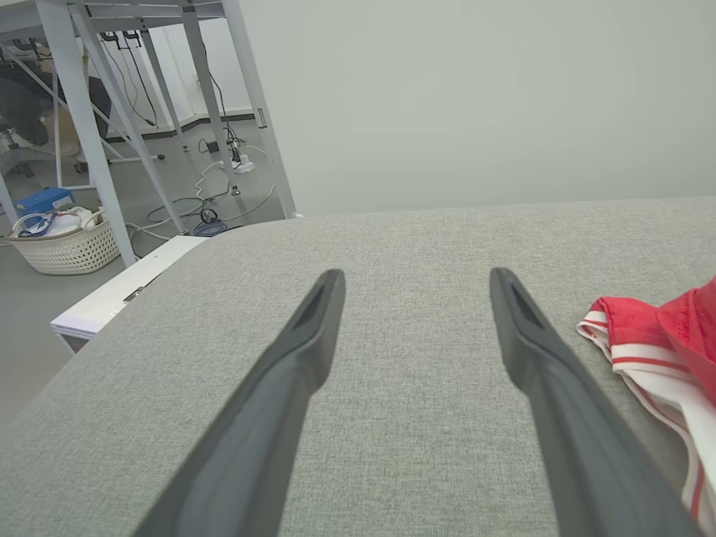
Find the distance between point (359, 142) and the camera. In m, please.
0.68 m
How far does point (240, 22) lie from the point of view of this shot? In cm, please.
60 cm
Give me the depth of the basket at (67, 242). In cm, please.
128 cm
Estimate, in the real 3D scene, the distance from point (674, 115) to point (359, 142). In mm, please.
543 mm
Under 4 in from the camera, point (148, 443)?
no
